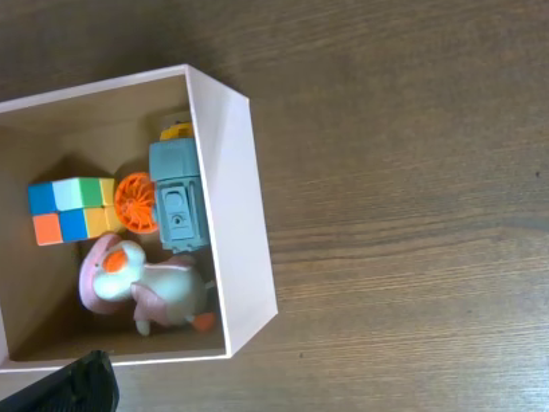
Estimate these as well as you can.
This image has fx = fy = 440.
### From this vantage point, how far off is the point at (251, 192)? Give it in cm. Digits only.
35.1

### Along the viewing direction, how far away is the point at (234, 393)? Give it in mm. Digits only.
391

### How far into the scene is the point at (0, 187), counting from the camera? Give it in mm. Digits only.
357

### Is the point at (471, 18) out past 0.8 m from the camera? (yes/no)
no

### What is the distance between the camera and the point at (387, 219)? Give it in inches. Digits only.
13.6

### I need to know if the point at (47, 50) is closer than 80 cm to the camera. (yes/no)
yes

